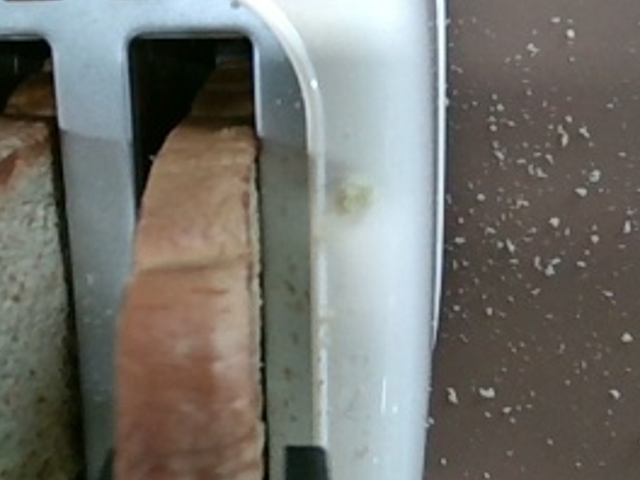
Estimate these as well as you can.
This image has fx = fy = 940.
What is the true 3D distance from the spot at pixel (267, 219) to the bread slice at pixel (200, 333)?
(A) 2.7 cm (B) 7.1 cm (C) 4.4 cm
(B)

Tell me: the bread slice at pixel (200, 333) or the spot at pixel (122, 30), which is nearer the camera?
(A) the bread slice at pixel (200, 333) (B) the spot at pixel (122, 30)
(A)

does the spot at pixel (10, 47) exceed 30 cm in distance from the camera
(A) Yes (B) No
(B)

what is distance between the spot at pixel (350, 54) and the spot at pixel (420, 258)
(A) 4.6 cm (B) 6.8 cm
(A)

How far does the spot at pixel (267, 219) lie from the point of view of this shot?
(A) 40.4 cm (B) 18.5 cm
(B)

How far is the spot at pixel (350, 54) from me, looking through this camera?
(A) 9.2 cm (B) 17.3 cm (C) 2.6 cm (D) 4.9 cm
(B)

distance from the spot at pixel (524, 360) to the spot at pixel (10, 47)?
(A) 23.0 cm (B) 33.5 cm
(A)

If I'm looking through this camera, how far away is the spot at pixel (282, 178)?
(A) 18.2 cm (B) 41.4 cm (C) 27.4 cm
(A)

